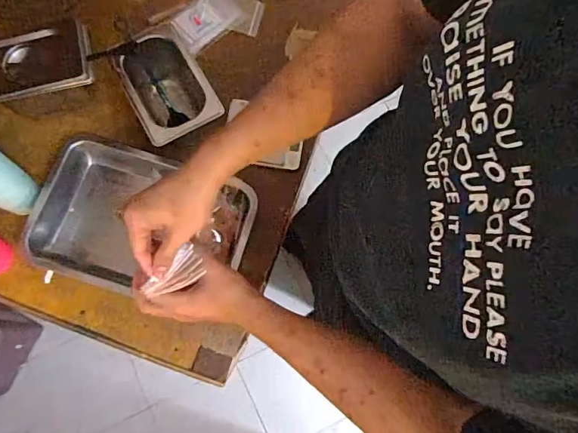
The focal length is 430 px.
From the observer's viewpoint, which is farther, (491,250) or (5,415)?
(5,415)

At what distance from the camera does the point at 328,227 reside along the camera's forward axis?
634 mm

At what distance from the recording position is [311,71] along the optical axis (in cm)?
39.7

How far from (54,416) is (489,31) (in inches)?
65.92

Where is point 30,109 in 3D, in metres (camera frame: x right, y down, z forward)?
(-0.418, -0.173, 0.663)

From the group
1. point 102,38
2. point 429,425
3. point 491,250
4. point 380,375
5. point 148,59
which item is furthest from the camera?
point 148,59

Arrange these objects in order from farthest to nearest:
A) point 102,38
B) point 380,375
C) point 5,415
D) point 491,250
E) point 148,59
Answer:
1. point 5,415
2. point 148,59
3. point 102,38
4. point 380,375
5. point 491,250

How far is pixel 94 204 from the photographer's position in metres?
0.661

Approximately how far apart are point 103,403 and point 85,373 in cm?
14.4

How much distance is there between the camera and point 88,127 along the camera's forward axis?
27.61 inches

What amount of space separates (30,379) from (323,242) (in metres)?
1.378

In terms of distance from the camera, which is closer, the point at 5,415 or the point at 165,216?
the point at 165,216

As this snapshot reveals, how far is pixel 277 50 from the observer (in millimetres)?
782

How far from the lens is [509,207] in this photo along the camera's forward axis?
0.232 m

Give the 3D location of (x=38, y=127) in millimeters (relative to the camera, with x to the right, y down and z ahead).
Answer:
(-412, -147, 675)

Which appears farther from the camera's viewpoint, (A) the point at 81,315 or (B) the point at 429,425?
(A) the point at 81,315

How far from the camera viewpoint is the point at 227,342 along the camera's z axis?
2.052ft

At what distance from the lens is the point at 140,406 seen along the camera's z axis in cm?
159.4

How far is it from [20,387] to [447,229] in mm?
1632

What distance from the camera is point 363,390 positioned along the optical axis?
40.1 centimetres

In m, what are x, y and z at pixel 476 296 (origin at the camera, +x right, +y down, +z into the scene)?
(0.103, 0.045, 0.244)

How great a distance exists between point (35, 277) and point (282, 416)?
100.9 cm

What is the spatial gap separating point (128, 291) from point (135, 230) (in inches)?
8.15
